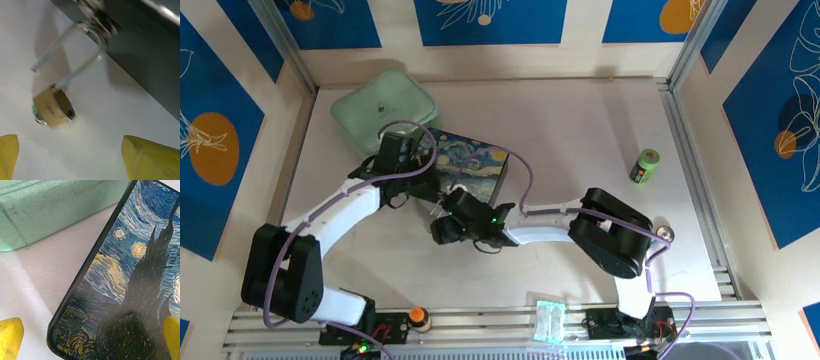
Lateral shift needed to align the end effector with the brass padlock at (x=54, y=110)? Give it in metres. 0.012 to the left
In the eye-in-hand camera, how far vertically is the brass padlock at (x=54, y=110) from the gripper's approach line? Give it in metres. 0.009 up
